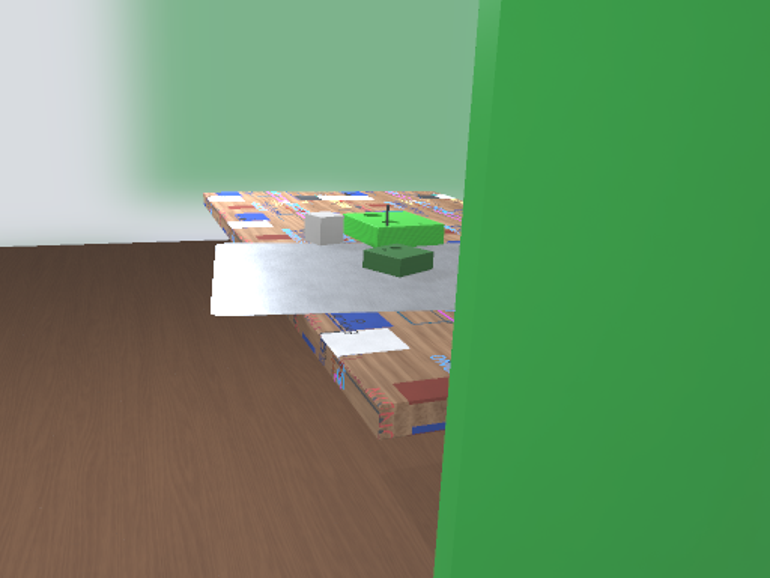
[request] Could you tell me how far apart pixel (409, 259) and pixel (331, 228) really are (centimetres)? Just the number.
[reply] 20.5
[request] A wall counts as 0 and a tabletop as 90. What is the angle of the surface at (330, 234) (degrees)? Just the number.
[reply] 0
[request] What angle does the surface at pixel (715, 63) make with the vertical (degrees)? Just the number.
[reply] 0
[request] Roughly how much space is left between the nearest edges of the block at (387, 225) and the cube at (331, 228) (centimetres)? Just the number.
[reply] 3.2
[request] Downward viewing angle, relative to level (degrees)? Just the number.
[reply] 16
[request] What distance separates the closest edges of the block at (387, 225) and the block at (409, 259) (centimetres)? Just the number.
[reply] 7.2
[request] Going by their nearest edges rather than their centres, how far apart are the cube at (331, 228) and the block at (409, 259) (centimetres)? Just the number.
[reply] 13.0
